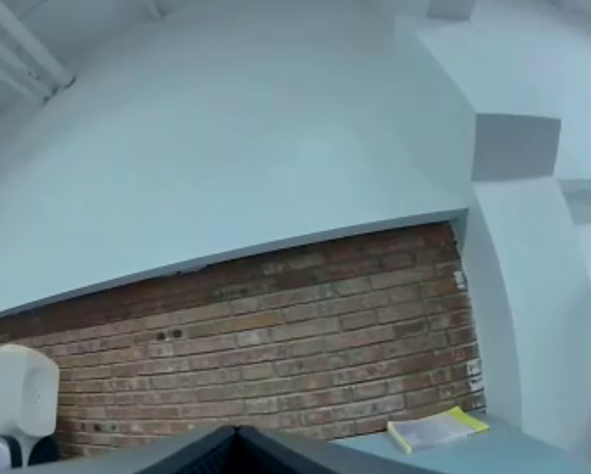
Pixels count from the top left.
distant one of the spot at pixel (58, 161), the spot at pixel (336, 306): The spot at pixel (58, 161).
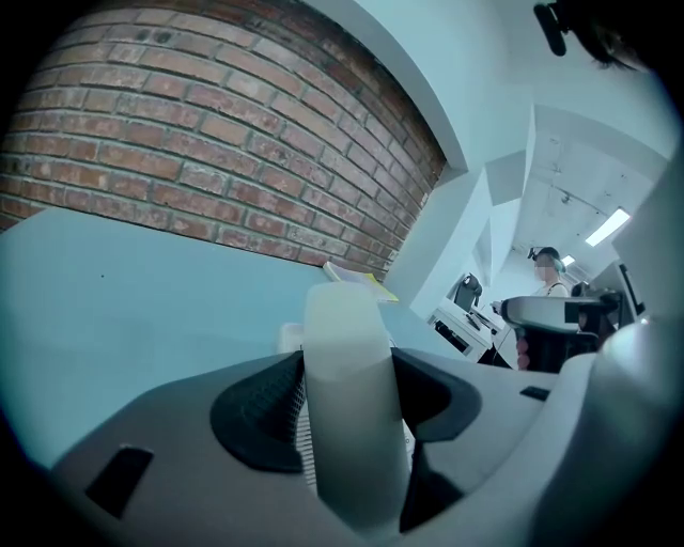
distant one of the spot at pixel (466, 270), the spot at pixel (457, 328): The spot at pixel (466, 270).
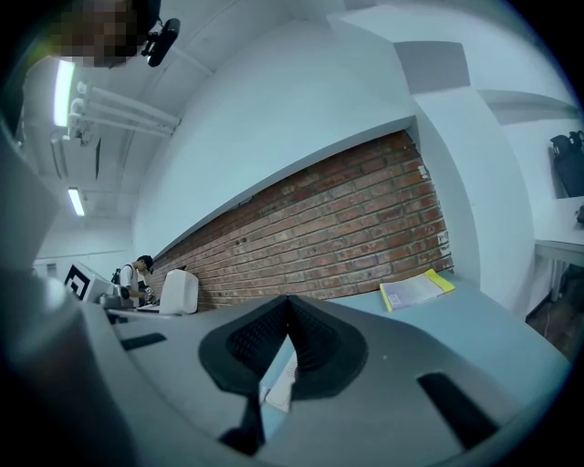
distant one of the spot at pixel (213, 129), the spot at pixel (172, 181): The spot at pixel (172, 181).
